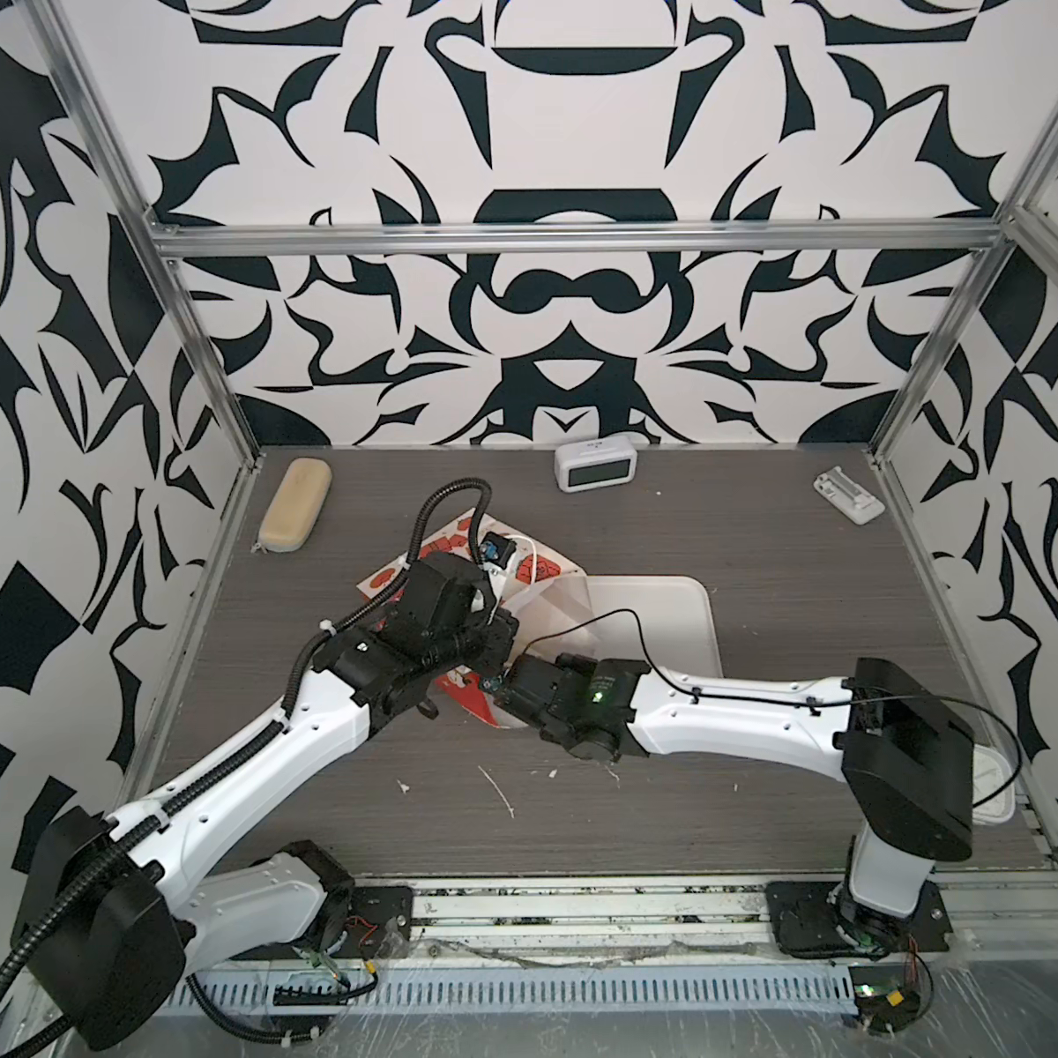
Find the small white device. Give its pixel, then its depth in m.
(839, 488), 1.162 m
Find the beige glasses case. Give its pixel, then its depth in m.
(292, 511), 1.103 m
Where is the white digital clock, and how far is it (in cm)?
(590, 465), 113.0 cm
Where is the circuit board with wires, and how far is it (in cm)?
(889, 997), 71.0 cm
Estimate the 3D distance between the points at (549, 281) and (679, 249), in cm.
19.7
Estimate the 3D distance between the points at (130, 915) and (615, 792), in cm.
58.5
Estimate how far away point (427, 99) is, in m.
0.826
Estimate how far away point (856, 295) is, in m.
1.051
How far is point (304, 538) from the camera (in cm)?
107.4
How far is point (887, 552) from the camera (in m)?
1.130
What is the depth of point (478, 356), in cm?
113.7
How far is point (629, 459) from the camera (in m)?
1.139
